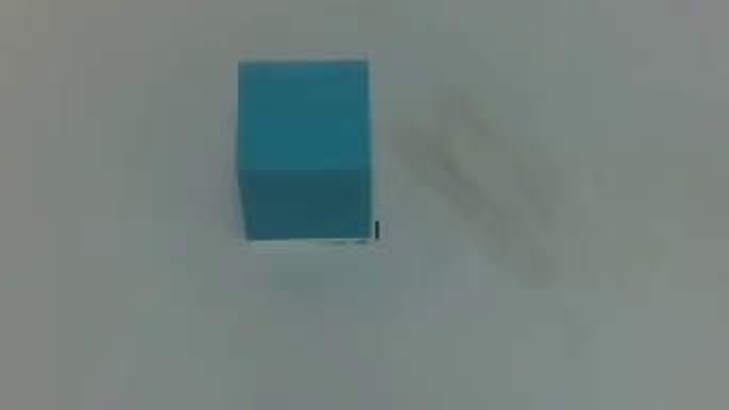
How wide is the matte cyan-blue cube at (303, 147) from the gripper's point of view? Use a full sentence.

To fit around the matte cyan-blue cube at (303, 147), the fingers should spread 3.9 centimeters.

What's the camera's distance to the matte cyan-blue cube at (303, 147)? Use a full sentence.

Relative to the camera, the matte cyan-blue cube at (303, 147) sits at a depth of 37.3 centimeters.

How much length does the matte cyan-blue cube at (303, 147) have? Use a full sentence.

Judging from the image, the matte cyan-blue cube at (303, 147) is about 5.6 centimeters long.

